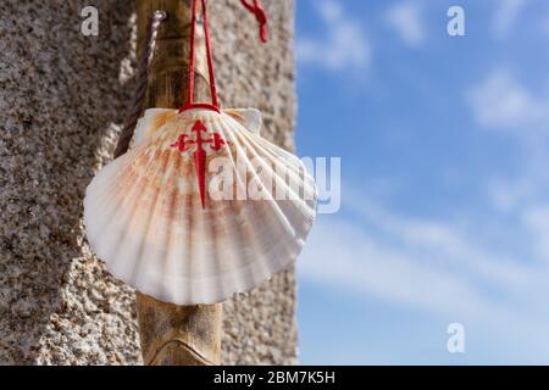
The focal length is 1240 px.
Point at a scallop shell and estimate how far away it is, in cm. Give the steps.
Pixel: (189, 228)
Edge pixels: (87, 226), (314, 189)
Apparent size = √((314 - 87)² + (226 - 189)²) = 230 px
Real size ≈ 11.3 cm
Depth = focal length × real size / apparent size = 1240 × 11.3 / 230 = 60.9 cm
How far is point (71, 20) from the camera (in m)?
0.697
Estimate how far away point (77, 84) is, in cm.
69.0
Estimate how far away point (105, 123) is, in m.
0.705
